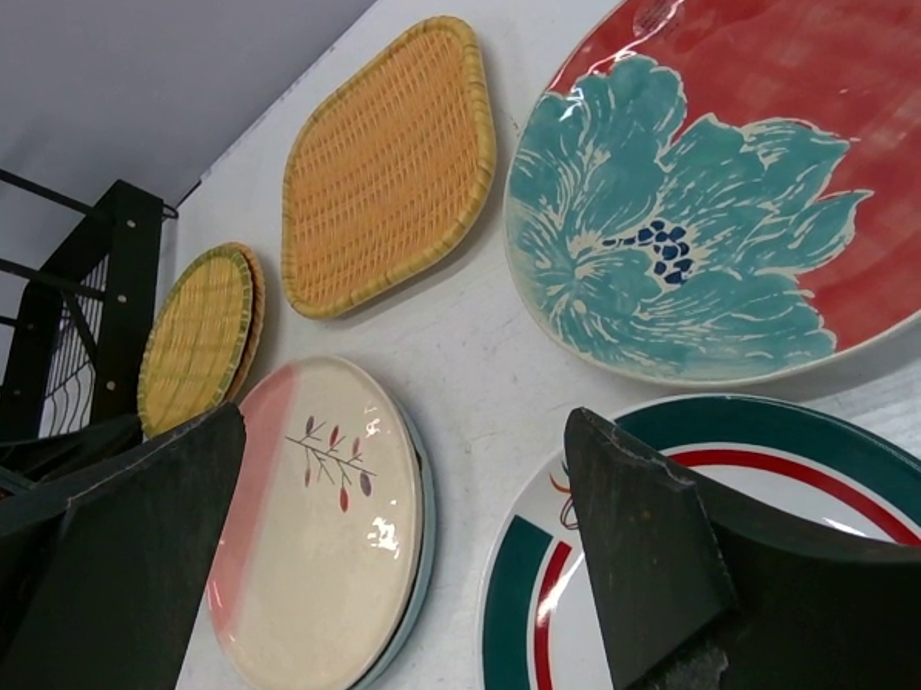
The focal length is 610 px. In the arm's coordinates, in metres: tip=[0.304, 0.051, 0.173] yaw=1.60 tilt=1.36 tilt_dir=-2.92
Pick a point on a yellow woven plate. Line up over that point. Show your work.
Yellow woven plate: at (388, 173)
Where the gripper would land: (646, 498)
Offset right in the picture: about -0.157 m
Offset up in the picture: about 0.249 m
Picture right, in the arm's axes = (cos(yaw), sin(yaw)) = (cos(1.60), sin(1.60)) = (-0.029, 1.000)
Picture up, in the arm's axes = (-sin(yaw), cos(yaw)) = (-1.000, -0.029)
Move = offset right * picture right + offset up * picture up = -0.157 * (-0.029, 1.000) + 0.249 * (-1.000, -0.029) = (-0.244, -0.164) m
Target = tip + move = (0.304, 0.051) + (-0.244, -0.164) = (0.060, -0.113) m
Length of the move = sqrt((-0.244)^2 + (-0.164)^2) = 0.294 m
Lined up to begin with (within 0.02 m)? 0.294 >= 0.02, so no
